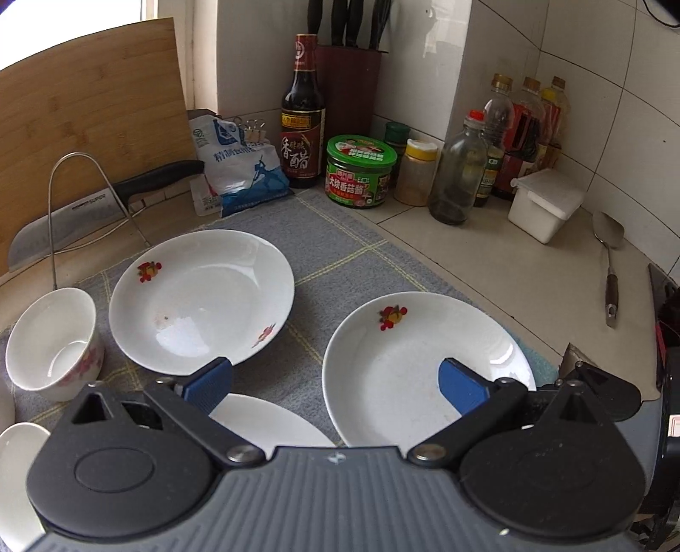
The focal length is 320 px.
Quick one: depth of point (x=262, y=282)? Give it in millimetres. Format: JSON
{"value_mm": 307}
Work out which of point (x=92, y=256) and point (x=120, y=375) is closer to the camera. Format: JSON
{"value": "point (x=120, y=375)"}
What distance separates point (x=457, y=521) from the camera? Give it in millimetres. Format: JSON
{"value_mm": 38}
Point (x=262, y=282) from point (x=472, y=121), distance? Give it in millimetres. Format: JSON
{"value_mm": 333}
How big is the depth gap between point (x=311, y=184) and point (x=472, y=121)? Give it in millimetres. Format: JSON
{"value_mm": 133}
